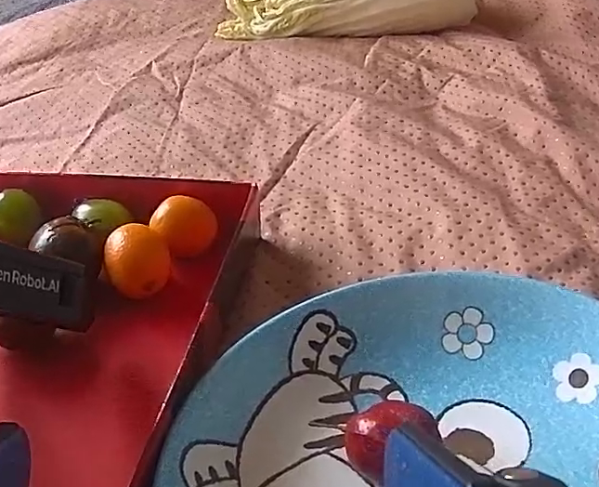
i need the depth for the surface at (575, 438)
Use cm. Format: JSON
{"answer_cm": 24.4}
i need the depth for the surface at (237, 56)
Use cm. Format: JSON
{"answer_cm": 50.6}
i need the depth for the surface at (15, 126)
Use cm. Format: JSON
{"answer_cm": 47.3}
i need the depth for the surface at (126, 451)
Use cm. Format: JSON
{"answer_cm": 25.1}
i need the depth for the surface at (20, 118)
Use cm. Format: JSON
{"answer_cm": 48.0}
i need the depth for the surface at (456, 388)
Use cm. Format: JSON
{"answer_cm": 27.1}
